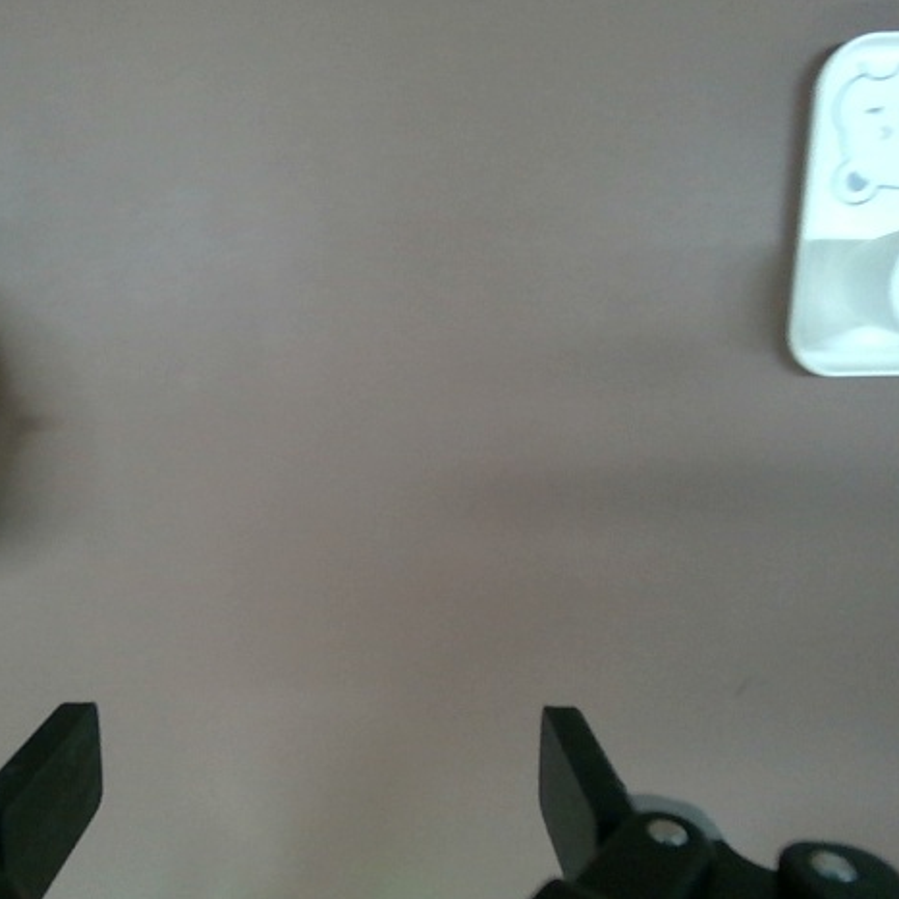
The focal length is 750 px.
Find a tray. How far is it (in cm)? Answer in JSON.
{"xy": [824, 282], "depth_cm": 52.0}
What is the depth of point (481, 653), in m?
0.595
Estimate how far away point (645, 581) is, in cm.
57.7
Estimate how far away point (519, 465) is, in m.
0.560
